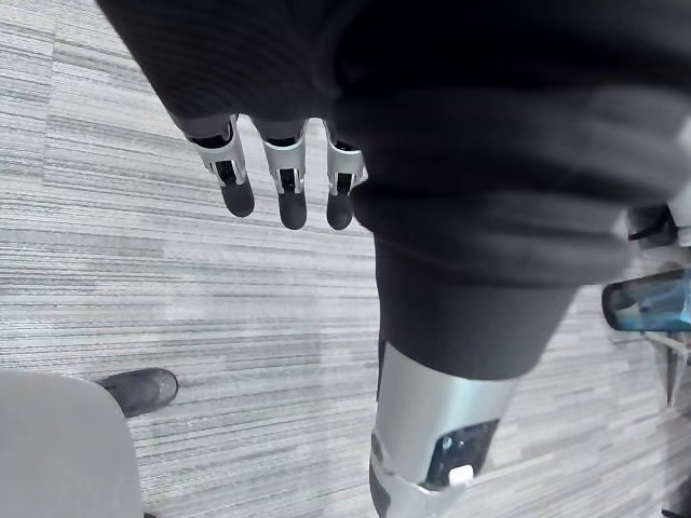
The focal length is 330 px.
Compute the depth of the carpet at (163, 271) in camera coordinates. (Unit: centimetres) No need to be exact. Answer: 53 centimetres
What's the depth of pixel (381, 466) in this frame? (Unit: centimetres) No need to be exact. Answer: 8 centimetres
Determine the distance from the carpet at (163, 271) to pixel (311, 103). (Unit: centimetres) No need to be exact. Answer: 55 centimetres
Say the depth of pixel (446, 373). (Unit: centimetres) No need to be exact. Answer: 6 centimetres
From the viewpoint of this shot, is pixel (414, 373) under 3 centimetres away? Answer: no
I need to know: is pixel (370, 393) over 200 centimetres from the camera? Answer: no
